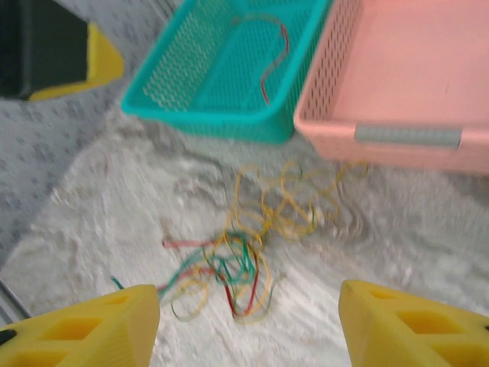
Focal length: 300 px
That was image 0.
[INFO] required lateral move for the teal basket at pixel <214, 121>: Left.
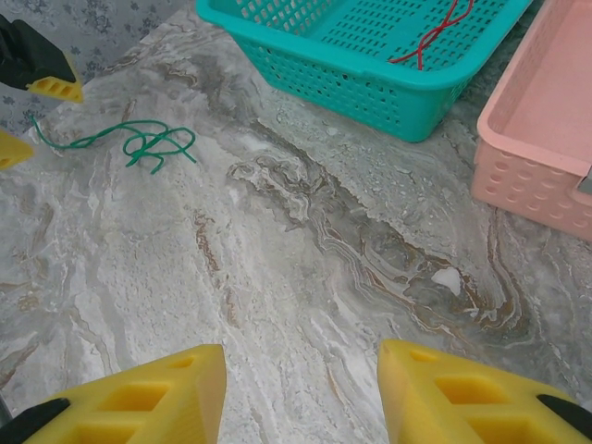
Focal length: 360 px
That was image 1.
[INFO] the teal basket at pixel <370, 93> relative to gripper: 5.8 centimeters right; 4.2 centimeters up; 23.1 centimeters forward.
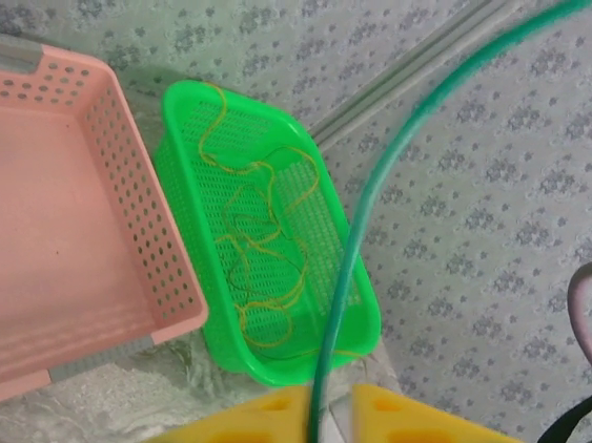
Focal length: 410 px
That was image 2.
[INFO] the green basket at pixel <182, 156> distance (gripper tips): 39.5 centimeters.
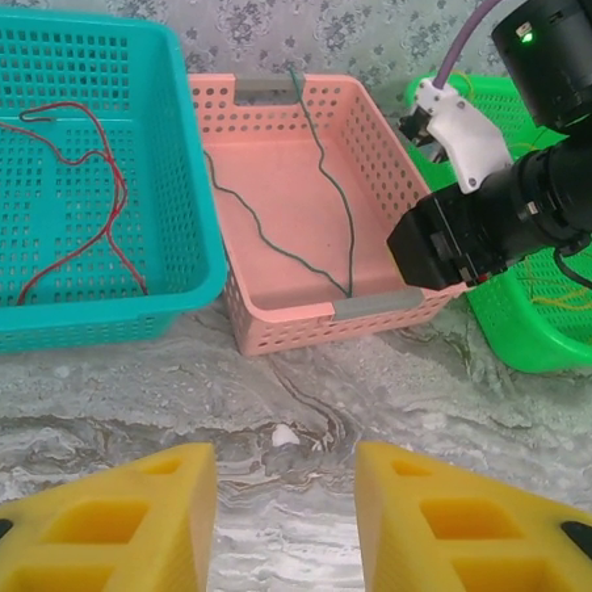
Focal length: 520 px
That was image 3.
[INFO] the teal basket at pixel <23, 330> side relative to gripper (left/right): Left.
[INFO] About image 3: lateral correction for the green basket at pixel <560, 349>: 21.2 centimeters right.
